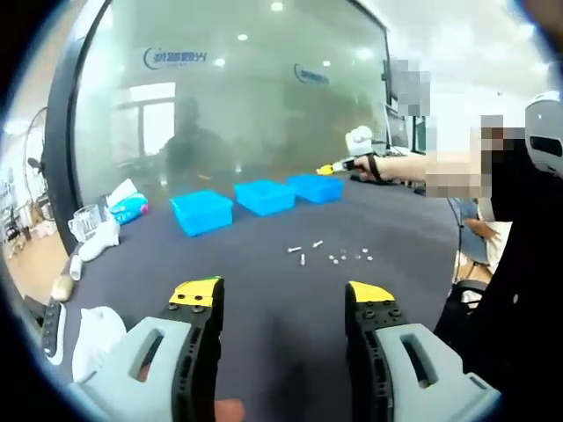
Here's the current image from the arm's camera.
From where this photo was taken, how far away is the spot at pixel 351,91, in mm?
941

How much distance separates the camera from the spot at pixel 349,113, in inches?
38.6

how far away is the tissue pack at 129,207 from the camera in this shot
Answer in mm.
389

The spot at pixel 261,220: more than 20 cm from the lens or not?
Yes.

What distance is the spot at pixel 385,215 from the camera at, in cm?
44.8

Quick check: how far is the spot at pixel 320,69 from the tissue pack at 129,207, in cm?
101.6

